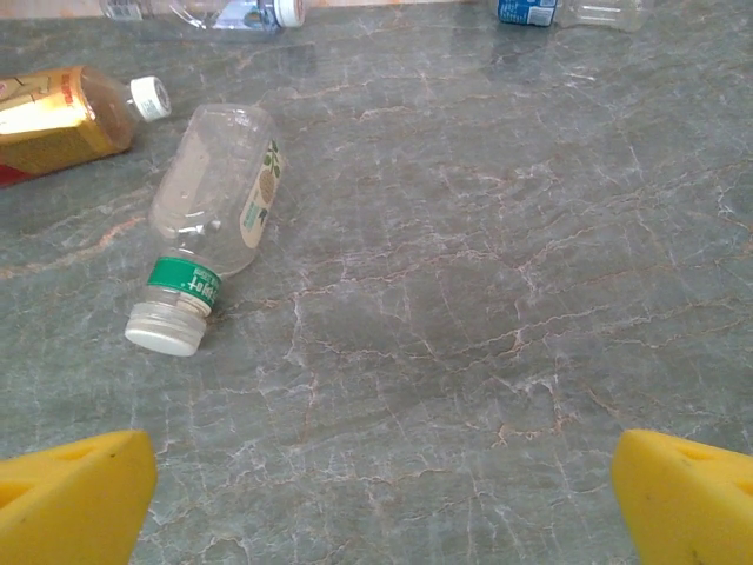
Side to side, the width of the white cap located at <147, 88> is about 0.027m.
